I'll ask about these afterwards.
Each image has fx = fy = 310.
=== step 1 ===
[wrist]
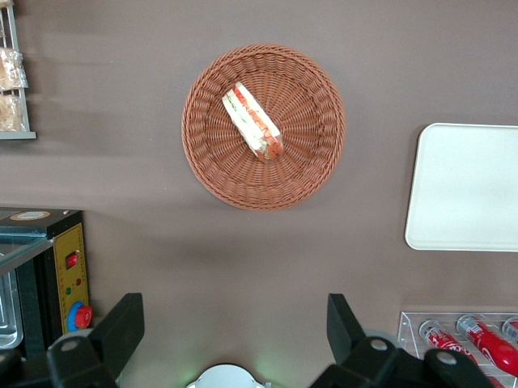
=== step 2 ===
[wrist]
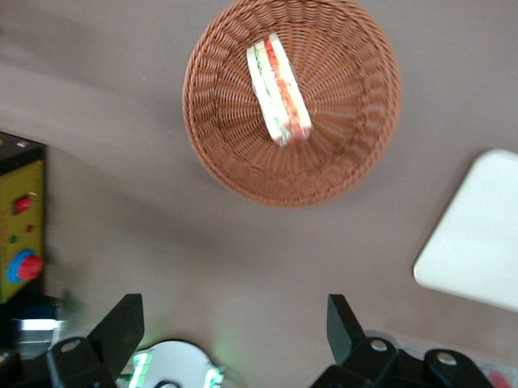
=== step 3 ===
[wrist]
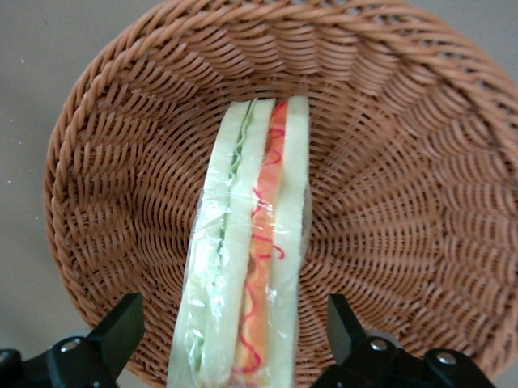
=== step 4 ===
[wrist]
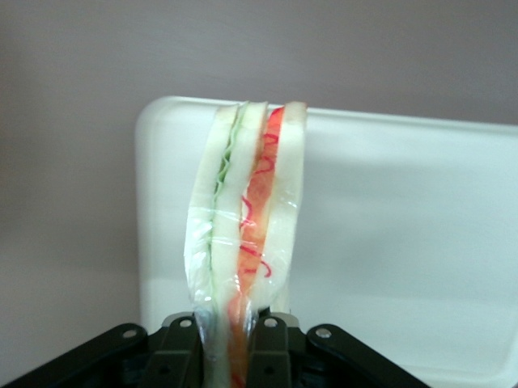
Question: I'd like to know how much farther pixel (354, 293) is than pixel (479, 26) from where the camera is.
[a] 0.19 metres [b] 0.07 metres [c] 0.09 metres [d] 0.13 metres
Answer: b

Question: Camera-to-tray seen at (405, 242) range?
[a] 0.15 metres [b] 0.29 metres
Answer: b

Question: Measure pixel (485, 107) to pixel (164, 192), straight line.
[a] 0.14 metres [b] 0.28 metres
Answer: b

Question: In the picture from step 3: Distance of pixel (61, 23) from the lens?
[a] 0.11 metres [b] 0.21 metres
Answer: b

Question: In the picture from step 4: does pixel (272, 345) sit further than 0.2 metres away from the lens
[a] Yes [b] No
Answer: b

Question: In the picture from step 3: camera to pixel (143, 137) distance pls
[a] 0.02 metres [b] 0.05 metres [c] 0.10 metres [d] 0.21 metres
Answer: d

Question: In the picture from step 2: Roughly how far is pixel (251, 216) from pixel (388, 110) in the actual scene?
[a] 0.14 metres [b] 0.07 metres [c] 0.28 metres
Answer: c

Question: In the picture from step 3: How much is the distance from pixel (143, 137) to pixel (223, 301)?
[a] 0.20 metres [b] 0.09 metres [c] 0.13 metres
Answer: c

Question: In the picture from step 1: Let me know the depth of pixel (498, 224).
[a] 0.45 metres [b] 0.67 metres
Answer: b

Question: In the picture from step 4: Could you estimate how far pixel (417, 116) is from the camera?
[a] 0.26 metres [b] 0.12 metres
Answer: a

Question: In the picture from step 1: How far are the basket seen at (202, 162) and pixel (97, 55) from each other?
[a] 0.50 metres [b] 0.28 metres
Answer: b

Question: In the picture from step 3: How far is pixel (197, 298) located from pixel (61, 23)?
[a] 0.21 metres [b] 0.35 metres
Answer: a

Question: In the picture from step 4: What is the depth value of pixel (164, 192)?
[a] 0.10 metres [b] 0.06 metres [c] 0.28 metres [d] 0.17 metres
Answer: c

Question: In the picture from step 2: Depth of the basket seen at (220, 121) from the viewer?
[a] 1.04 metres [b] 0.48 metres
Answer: b

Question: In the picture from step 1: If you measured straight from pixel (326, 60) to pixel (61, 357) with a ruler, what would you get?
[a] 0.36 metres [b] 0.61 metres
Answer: b

